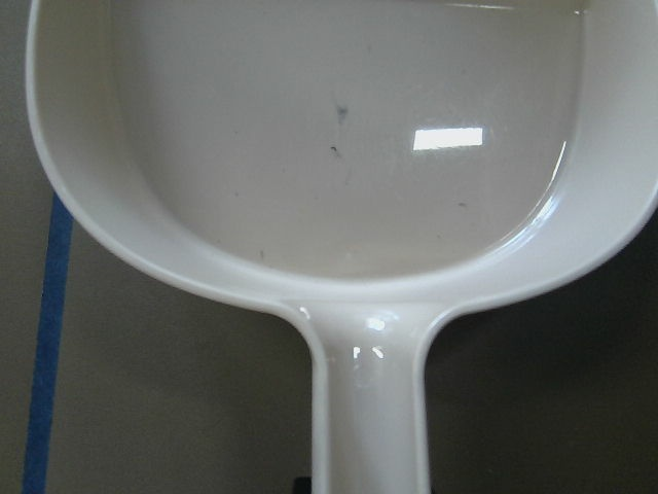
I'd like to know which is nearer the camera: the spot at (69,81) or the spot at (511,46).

The spot at (69,81) is closest.

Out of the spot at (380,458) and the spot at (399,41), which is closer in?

Pretty sure it's the spot at (380,458).

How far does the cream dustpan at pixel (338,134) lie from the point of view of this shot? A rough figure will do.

20 centimetres.

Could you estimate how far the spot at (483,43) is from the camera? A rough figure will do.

Looks like 21 centimetres.

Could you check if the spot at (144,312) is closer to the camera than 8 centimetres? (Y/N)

N

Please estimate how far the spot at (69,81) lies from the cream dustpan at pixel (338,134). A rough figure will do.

They're about 11 centimetres apart.

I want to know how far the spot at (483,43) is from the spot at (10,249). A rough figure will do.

About 23 centimetres.

